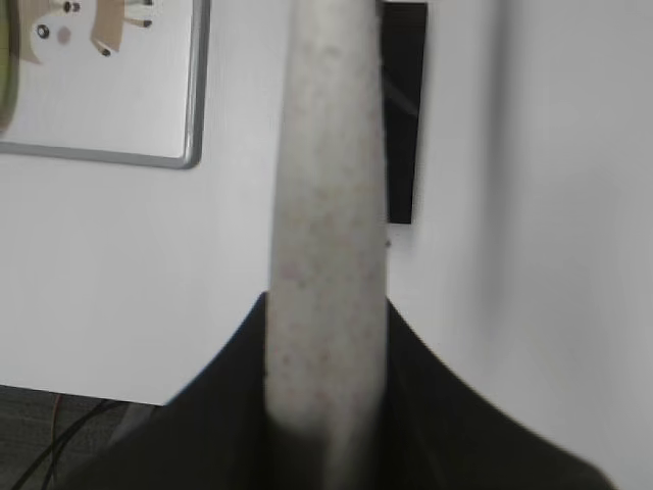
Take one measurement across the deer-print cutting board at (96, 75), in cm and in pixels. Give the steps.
Physical size ≈ 14.9 cm
Edge pixels: (17, 70), (202, 84)
Size in the image = √((202 - 17)² + (84 - 70)²) = 186 px
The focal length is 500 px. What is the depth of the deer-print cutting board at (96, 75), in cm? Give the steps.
Depth = focal length × physical size / size in the image = 500 × 14.9 / 186 = 40.1 cm
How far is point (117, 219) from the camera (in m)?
0.400
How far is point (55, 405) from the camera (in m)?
1.235
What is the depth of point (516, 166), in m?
0.364
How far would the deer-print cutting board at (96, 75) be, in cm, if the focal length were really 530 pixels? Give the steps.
Depth = focal length × physical size / size in the image = 530 × 14.9 / 186 = 42.5 cm
